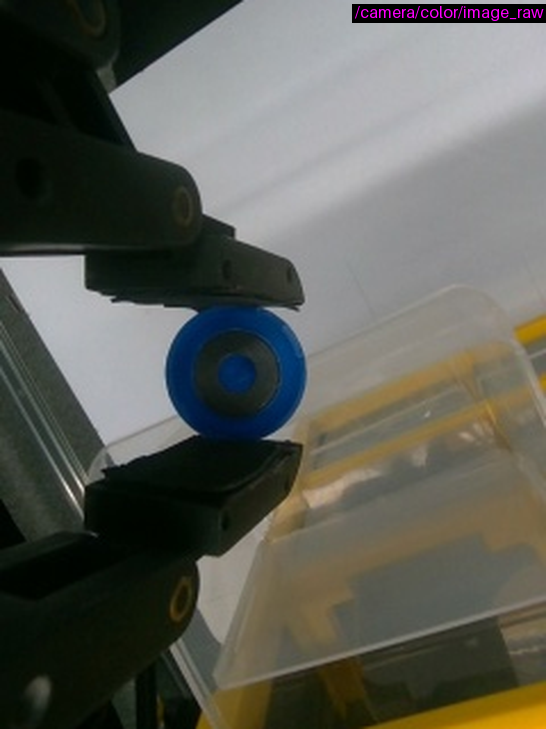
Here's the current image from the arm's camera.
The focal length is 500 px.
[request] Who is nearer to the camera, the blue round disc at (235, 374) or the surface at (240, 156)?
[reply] The blue round disc at (235, 374) is closest.
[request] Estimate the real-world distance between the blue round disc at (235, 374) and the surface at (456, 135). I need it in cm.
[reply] roughly 34.6 cm
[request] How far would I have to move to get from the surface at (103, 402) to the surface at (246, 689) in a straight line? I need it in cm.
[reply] My estimate is 34.2 cm.
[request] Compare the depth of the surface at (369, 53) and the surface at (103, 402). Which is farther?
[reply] It's the surface at (103, 402).
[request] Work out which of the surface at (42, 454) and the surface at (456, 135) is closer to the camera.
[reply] The closer one is the surface at (456, 135).
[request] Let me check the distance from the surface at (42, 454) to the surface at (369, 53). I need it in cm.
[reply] Somewhere around 130.8 cm.
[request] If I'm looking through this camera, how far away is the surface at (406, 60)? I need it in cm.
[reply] 35.1 cm from the camera.
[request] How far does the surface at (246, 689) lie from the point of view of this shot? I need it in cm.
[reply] That's 17.4 cm.
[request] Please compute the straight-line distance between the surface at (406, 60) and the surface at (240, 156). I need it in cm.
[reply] approx 14.3 cm
